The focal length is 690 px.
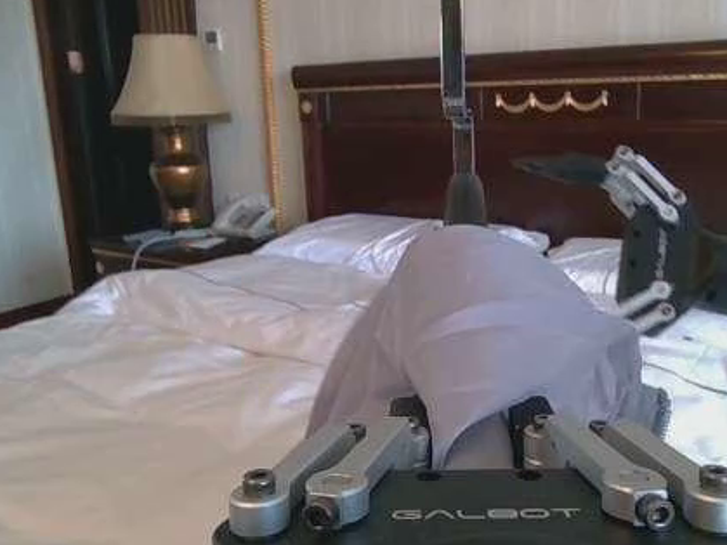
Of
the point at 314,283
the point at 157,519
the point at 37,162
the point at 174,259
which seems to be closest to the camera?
the point at 157,519

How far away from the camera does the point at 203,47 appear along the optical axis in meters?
2.843

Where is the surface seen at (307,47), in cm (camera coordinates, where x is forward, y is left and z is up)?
(252.3, 20.2, 82.8)

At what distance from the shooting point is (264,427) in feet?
3.397

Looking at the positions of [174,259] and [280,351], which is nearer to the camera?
[280,351]

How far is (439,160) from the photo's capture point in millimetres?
2242

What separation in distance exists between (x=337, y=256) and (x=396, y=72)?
2.188 feet

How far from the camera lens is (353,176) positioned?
2470 millimetres

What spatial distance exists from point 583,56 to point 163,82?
150.4 centimetres

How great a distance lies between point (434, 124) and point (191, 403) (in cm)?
137.3

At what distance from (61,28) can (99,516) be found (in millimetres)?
3318

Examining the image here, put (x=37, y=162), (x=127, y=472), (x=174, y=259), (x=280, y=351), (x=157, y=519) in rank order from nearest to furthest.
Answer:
(x=157, y=519), (x=127, y=472), (x=280, y=351), (x=174, y=259), (x=37, y=162)

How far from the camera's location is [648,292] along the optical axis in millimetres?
410

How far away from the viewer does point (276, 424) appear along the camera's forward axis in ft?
3.420

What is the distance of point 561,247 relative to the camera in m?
1.869

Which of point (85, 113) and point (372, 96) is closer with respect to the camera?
point (372, 96)

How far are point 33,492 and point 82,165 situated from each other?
3120mm

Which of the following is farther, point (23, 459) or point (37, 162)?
point (37, 162)

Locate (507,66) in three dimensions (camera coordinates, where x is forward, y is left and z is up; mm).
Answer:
(2008, -433, 618)

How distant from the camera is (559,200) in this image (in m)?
2.018

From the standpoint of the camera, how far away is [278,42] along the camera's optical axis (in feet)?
8.542

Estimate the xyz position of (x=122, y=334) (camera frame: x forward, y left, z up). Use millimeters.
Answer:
(1559, 526, -135)

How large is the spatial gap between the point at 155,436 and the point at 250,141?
192.5 cm
